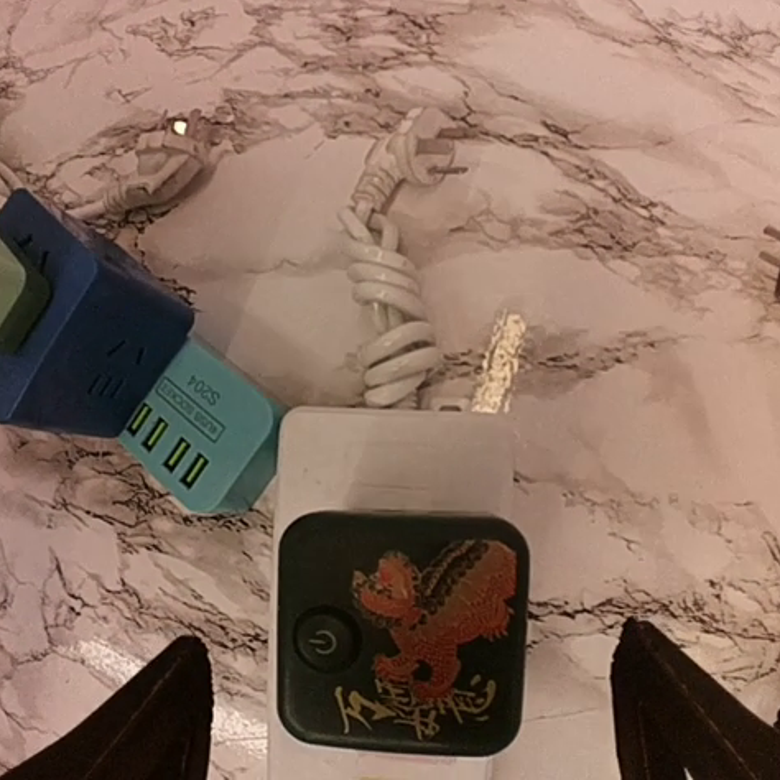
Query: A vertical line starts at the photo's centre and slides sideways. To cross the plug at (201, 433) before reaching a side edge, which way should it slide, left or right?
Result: left
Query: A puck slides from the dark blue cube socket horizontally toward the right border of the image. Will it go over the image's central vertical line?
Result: yes
